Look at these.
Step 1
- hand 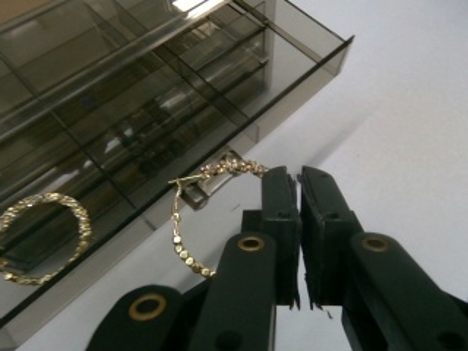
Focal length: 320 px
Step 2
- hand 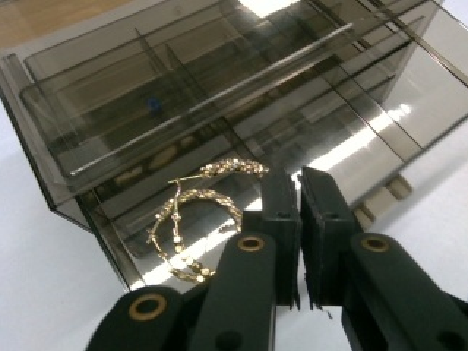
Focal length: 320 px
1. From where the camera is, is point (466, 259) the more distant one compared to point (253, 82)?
yep
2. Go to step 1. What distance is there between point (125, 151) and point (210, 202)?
2.7 inches
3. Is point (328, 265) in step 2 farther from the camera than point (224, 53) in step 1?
nope
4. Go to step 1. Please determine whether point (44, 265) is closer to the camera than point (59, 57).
yep
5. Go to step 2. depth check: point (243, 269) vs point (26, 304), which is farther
point (26, 304)
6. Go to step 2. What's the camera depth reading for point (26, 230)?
9.2 inches
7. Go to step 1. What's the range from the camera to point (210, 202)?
9.5 inches
